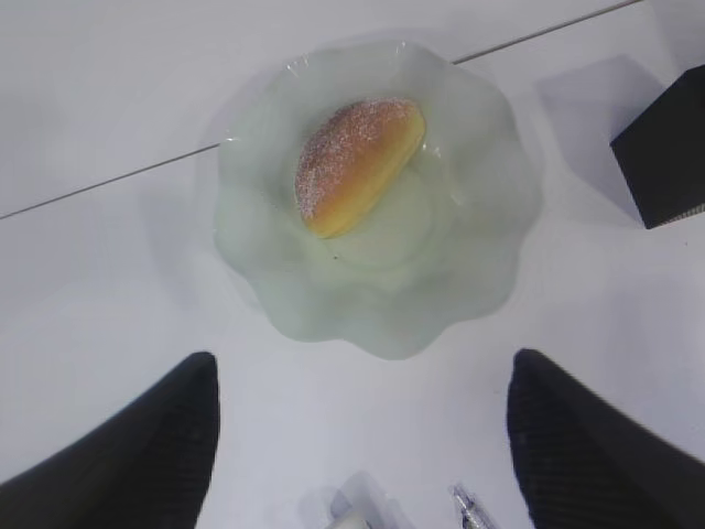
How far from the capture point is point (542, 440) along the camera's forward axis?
10.1 centimetres

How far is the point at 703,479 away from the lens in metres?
0.073

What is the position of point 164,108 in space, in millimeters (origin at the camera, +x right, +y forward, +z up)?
(-153, 442, 111)

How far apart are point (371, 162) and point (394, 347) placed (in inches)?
4.79

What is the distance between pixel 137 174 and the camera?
0.433m

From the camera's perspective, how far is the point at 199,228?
0.422 meters

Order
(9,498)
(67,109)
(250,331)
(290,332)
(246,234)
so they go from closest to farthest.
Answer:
(9,498), (290,332), (246,234), (250,331), (67,109)

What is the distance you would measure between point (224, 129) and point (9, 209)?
7.16 inches

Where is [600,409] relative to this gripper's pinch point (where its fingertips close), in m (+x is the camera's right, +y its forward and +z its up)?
(0.040, -0.028, 0.004)

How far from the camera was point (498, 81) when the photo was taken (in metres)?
0.428

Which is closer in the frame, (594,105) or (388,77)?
(388,77)

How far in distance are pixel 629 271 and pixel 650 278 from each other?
15 mm

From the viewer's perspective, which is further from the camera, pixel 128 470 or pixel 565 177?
pixel 565 177

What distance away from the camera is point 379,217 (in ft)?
1.343

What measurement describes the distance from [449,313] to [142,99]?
0.300 meters

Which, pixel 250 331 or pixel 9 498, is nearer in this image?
pixel 9 498

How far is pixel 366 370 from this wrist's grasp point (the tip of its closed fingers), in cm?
27.9

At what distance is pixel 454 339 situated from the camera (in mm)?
393

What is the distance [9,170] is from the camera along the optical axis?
1.446 feet

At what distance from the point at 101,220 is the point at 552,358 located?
13.97 inches

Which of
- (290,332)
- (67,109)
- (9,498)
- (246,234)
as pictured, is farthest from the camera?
(67,109)

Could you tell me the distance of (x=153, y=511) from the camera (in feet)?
0.283

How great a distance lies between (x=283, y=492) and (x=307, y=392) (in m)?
0.068

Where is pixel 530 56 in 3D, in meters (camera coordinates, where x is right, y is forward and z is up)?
(0.140, 0.430, 0.149)

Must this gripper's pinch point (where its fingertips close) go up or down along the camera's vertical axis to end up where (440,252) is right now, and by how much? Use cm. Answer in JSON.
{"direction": "up", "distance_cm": 2.7}

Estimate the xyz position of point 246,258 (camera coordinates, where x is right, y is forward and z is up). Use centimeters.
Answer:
(-7.2, 36.6, -0.8)

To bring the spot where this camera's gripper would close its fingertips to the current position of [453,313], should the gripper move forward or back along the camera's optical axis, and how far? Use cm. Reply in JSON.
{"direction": "forward", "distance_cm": 23.3}
